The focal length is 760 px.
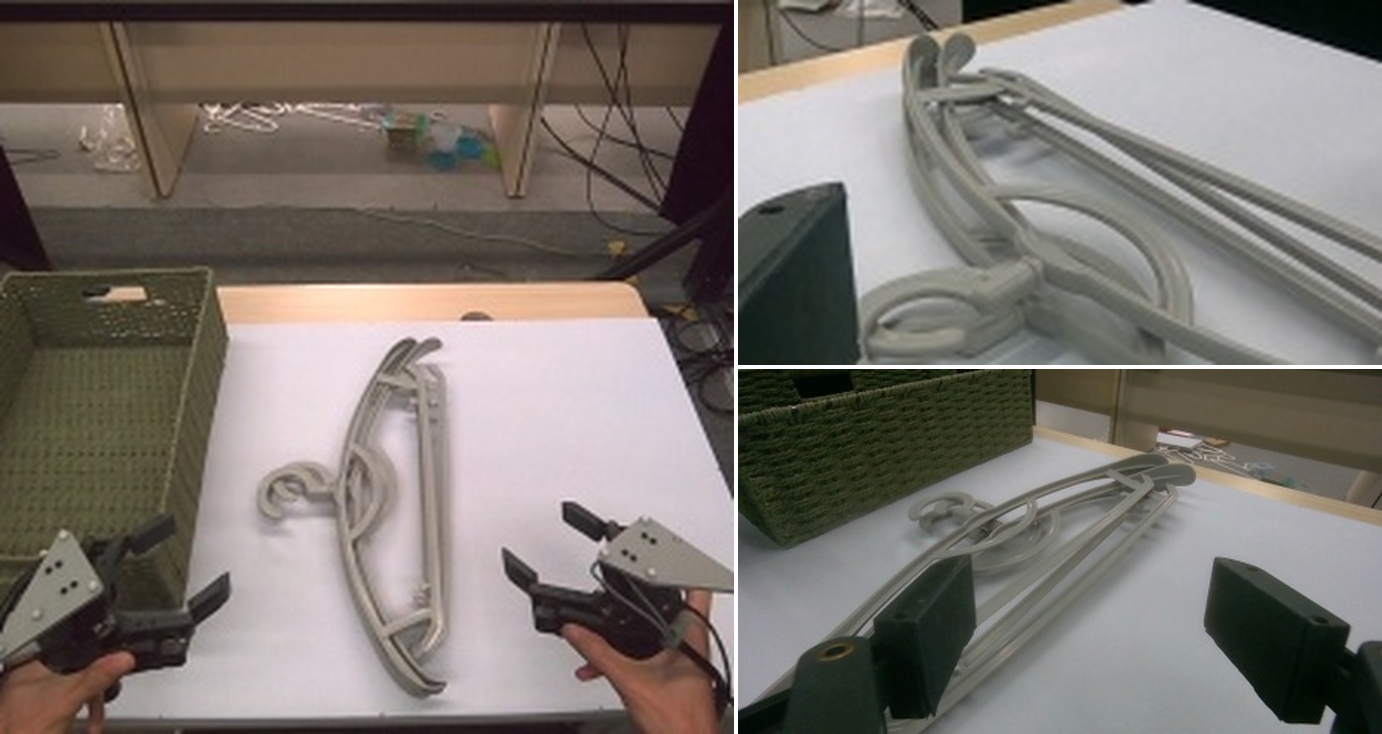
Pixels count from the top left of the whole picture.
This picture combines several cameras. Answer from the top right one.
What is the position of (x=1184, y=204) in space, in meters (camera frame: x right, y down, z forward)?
(0.064, 0.012, 0.388)

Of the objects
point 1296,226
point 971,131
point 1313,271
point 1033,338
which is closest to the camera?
point 1033,338

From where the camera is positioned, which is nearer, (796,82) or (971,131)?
(971,131)

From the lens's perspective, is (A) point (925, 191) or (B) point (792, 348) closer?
(B) point (792, 348)

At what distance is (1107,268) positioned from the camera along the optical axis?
342mm

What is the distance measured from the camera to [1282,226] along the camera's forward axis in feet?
1.26

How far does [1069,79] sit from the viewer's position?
541mm

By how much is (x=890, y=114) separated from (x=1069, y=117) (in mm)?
121

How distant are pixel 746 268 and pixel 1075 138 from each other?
367 millimetres

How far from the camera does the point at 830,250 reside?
0.304ft

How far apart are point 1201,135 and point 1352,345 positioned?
0.20 m

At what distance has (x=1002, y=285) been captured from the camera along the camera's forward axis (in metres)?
0.29

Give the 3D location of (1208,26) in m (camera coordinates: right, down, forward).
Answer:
(0.131, -0.137, 0.662)

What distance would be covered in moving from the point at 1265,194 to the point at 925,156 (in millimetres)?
177

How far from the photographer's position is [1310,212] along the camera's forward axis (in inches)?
14.35

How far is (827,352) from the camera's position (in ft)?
0.30

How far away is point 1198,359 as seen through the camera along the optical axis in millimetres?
298
